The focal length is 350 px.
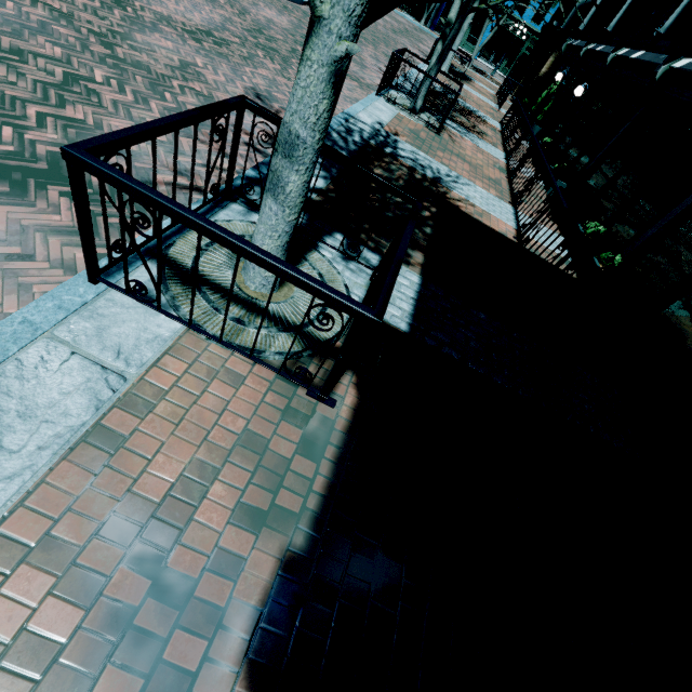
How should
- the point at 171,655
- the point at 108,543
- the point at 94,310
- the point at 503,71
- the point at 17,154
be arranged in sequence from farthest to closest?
the point at 503,71 → the point at 17,154 → the point at 94,310 → the point at 108,543 → the point at 171,655

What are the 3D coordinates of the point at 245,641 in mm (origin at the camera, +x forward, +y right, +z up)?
(1790, -517, -1530)

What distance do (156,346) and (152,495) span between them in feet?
3.47

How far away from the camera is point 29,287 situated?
8.52 feet

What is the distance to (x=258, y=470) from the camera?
233 cm

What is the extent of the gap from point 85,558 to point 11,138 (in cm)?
408

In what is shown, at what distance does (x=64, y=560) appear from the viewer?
1712 mm

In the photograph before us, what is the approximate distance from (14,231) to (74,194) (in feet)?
4.16

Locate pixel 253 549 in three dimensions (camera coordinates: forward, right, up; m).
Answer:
(2.04, -0.55, -1.20)

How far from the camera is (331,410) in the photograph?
2.84 m

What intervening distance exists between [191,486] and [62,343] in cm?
130

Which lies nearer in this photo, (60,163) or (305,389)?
(305,389)

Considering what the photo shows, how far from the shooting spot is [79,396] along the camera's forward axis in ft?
7.06

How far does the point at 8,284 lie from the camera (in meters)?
2.54

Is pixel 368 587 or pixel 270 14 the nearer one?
pixel 368 587

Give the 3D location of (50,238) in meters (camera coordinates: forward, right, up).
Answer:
(2.92, -2.49, 0.91)

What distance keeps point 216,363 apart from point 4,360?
1.22 m

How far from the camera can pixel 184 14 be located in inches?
307

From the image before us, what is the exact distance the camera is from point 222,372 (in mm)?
2662

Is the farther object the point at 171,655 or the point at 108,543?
the point at 108,543

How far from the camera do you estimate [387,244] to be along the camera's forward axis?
4.87 m

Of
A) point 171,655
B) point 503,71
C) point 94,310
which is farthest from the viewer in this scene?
point 503,71

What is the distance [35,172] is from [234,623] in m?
4.18
